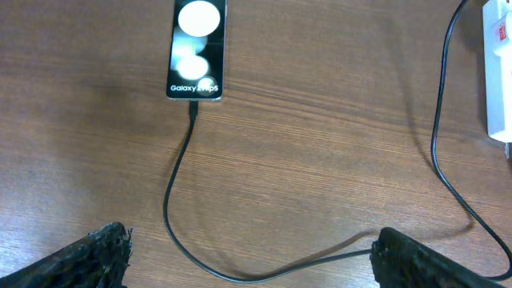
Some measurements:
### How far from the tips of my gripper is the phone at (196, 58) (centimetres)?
29.5 cm

